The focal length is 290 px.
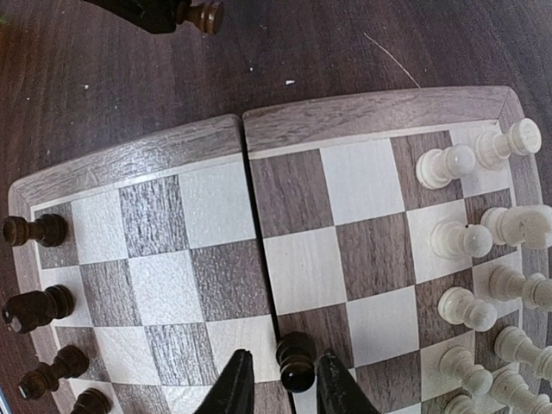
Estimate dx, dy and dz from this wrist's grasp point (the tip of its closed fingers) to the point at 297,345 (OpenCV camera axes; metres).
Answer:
(0.004, -0.004, 0.005)

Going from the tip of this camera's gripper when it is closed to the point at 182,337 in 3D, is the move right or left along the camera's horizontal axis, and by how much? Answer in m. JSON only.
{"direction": "left", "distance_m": 0.043}

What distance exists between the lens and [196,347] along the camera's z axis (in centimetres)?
11.0

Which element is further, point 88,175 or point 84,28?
point 84,28

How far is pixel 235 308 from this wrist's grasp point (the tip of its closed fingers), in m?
0.03

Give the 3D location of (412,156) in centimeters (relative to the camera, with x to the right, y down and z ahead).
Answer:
(5.5, -2.0, 11.2)

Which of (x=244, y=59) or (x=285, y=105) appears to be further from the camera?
(x=244, y=59)

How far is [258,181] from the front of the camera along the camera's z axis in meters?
0.11

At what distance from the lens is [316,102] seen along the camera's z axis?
113 millimetres

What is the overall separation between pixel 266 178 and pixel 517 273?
0.12 metres

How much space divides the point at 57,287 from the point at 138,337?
1.90 inches

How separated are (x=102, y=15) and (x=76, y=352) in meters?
0.21

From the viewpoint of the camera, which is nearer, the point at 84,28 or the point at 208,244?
the point at 208,244

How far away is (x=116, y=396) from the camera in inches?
4.34

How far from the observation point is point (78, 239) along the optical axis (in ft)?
0.38

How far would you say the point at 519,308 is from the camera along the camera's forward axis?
0.11 metres

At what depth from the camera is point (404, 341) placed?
0.11m

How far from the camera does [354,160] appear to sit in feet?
0.37

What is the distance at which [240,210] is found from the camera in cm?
11.2

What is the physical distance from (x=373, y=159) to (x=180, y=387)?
0.13m

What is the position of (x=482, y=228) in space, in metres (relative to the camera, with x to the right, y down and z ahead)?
(0.069, 0.008, 0.084)

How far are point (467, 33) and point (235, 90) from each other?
153mm

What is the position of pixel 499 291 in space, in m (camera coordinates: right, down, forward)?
(0.097, 0.038, 0.101)

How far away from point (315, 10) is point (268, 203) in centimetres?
11.8

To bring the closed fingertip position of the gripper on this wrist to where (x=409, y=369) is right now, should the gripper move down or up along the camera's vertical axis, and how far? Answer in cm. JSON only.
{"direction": "down", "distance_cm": 1.8}
